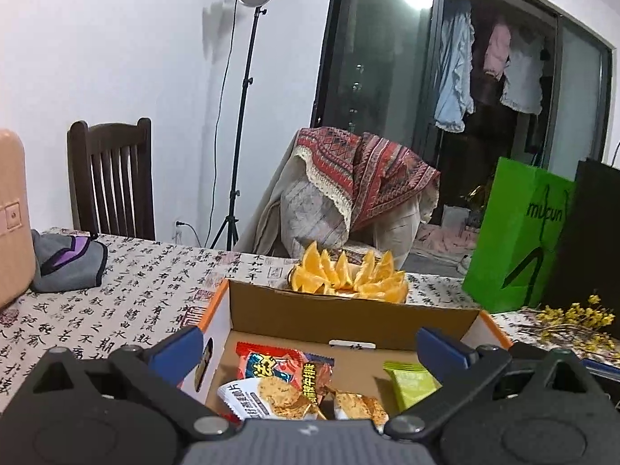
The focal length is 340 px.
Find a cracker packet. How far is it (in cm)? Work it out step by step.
Location: (307, 372)
Edge pixels: (238, 361), (328, 383)
Apparent size = √((328 - 238)² + (383 - 361)²) = 93 px
Real size ≈ 8.9 cm
Distance from the camera = focal length · real size / apparent size = 340 · 8.9 / 93 = 32.5 cm
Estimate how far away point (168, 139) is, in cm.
128.0
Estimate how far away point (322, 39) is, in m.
1.625
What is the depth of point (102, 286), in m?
0.433
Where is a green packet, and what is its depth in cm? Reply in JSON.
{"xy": [414, 382], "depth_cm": 32.2}
